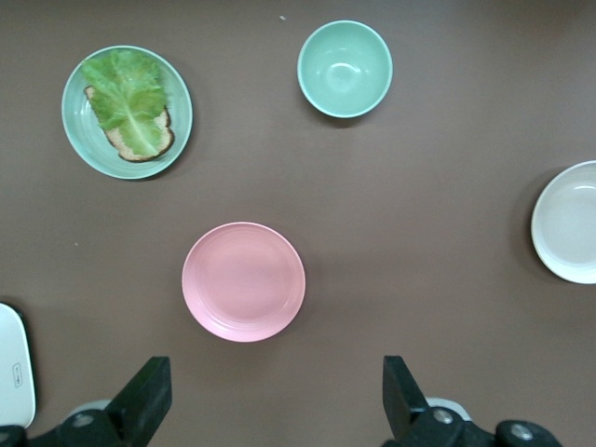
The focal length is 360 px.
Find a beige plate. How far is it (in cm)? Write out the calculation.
Position in the image: (568, 222)
Edges: (563, 171), (563, 277)
Span in the image = 277 - 171 = 106 px
Real span: about 16.8 cm
Depth = focal length * real span / span in the image = 360 * 16.8 / 106 = 57.1 cm
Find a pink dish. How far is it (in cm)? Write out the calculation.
Position in the image: (243, 281)
Edges: (199, 238), (286, 325)
Span in the image = sqrt((286 - 199)^2 + (325 - 238)^2) = 123 px
Real span: about 19.9 cm
Depth = focal length * real span / span in the image = 360 * 19.9 / 123 = 58.2 cm
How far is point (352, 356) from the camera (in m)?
0.617
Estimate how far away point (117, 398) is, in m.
0.117
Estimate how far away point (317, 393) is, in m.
0.625
